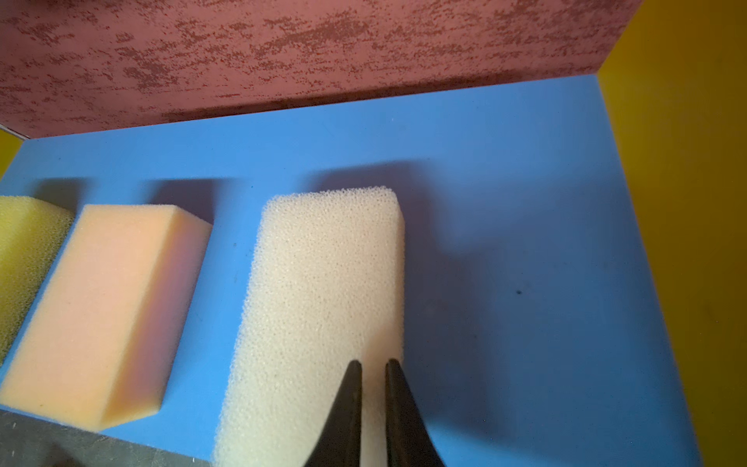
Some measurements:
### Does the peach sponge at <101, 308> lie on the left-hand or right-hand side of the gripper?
Left.

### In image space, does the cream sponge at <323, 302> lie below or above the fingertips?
Above.

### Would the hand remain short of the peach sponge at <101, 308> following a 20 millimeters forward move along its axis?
Yes.

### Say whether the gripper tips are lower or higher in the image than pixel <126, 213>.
Lower.

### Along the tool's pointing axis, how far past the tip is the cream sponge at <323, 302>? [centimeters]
2.2 centimeters.

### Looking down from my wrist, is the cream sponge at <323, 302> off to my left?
Yes.

